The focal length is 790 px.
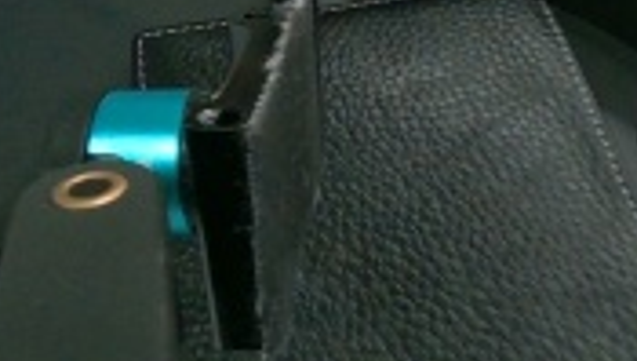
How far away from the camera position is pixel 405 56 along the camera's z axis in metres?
0.17

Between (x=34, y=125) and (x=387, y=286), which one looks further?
(x=34, y=125)

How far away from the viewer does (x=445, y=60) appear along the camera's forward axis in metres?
0.17

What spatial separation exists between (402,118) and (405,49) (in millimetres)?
18

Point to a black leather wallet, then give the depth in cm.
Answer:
[453,242], 15.2 cm

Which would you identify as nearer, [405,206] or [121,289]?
[121,289]

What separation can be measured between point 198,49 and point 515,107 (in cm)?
7.4

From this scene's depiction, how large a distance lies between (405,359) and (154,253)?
0.08 metres

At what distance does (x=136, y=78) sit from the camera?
0.601ft

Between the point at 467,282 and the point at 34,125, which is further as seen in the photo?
the point at 34,125

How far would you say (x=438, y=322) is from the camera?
0.474ft

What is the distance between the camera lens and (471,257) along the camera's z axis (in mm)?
150

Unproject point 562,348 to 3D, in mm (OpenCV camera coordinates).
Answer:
(44, 30, 140)

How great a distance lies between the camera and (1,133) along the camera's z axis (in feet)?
0.59

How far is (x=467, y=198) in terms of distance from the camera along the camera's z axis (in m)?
0.16

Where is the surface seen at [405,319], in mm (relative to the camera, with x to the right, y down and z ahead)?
(16, 25, 146)

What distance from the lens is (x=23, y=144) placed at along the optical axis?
179 millimetres

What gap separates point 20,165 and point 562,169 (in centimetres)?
11.4
